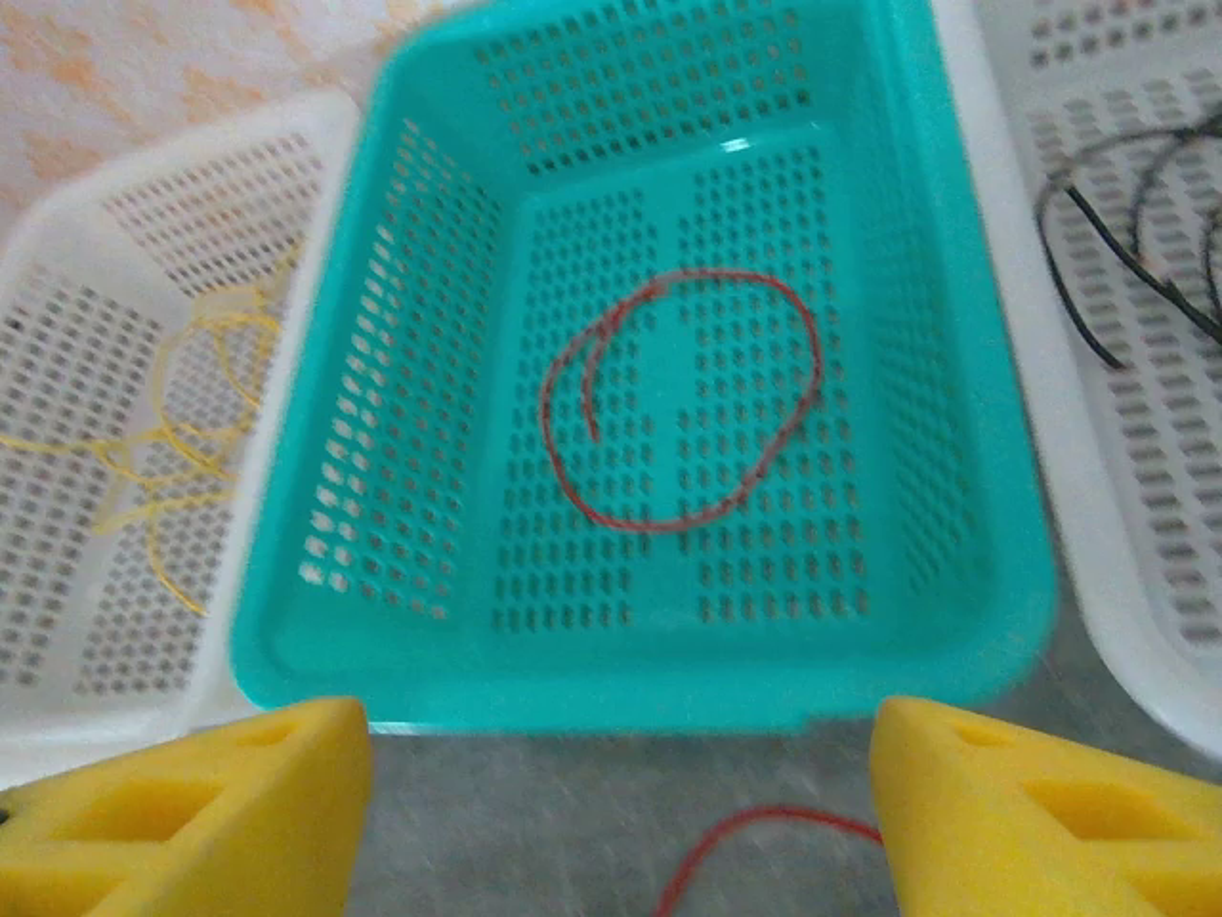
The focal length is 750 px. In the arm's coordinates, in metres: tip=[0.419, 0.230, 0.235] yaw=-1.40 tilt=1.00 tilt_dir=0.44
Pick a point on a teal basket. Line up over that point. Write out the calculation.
Teal basket: pixel (631, 698)
Spot straight below the gripper: (843, 810)
Offset right in the picture ≈ -0.040 m
Offset up in the picture ≈ 0.025 m
Picture right, in the arm's axes = (cos(yaw), sin(yaw)) = (cos(-1.40), sin(-1.40)) = (0.170, -0.985)
Picture up, in the arm's axes = (-sin(yaw), cos(yaw)) = (0.985, 0.170)
Move = offset right × picture right + offset up × picture up = -0.040 × (0.170, -0.985) + 0.025 × (0.985, 0.170) = (0.018, 0.044) m
Target = tip + move = (0.419, 0.230) + (0.018, 0.044) = (0.437, 0.274) m
Distance to move = √(0.018² + 0.044²) = 0.048 m
Lined up to begin with (within 0.02 m)? 0.048 ≥ 0.02, so no
